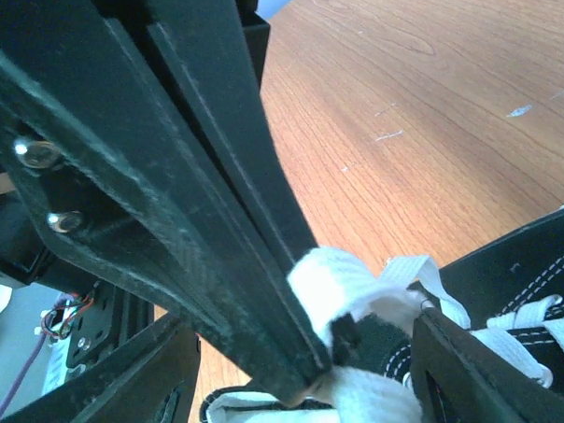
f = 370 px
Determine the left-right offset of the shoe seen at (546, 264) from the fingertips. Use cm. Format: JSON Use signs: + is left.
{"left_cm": -9.4}

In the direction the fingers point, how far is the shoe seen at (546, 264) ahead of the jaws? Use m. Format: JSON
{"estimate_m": 0.046}

